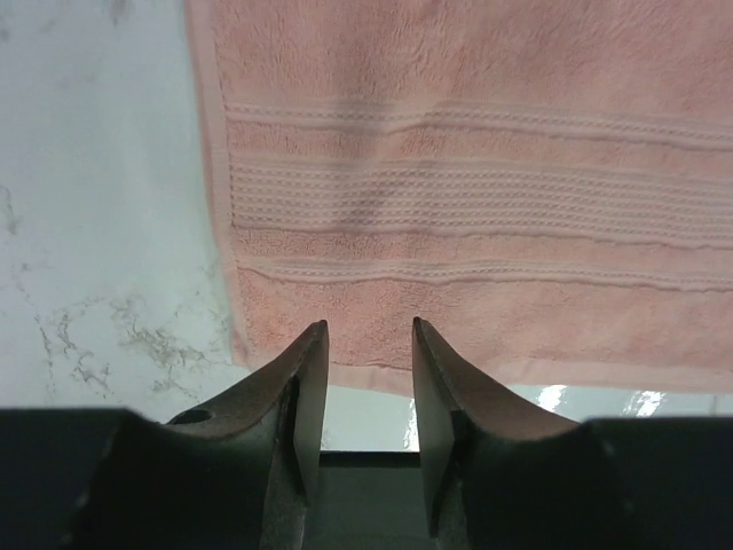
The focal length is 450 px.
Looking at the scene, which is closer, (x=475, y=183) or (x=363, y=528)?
(x=475, y=183)

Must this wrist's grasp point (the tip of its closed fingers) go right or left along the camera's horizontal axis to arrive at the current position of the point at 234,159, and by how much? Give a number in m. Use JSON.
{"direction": "left", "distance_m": 0.055}

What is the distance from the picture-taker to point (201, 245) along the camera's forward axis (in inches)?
7.86

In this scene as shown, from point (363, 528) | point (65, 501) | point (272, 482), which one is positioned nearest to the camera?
point (65, 501)

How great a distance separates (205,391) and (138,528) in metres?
0.222

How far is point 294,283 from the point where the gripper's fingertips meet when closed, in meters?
0.073

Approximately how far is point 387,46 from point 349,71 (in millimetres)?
16

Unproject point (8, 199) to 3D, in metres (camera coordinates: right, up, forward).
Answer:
(-0.152, 0.032, 0.185)

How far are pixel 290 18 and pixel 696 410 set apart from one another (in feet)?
1.001

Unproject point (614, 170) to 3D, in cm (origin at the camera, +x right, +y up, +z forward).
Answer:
(10.4, 4.6, 19.1)

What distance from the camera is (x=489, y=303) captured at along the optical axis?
0.222 metres

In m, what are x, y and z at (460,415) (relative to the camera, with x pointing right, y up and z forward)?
(0.015, -0.023, 0.075)

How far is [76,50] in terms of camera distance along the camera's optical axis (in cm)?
16.0

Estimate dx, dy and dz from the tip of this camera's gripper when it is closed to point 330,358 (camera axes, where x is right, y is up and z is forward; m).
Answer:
(-0.021, -0.024, 0.086)

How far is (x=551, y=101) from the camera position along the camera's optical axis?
176mm

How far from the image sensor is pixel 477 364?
242 millimetres

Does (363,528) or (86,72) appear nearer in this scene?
(86,72)

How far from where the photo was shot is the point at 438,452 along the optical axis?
8.7cm

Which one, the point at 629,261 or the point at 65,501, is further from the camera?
the point at 629,261

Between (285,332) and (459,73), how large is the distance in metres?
0.142

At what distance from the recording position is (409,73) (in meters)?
0.169

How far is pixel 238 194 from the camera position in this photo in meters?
0.189

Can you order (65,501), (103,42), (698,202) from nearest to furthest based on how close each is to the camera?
(65,501) → (103,42) → (698,202)

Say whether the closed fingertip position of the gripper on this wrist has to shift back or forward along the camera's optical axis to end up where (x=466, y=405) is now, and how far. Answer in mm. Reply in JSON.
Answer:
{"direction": "back", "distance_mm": 69}

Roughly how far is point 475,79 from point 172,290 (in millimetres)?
162

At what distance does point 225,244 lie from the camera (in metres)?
0.200

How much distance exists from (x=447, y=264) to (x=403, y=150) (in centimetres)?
5.7
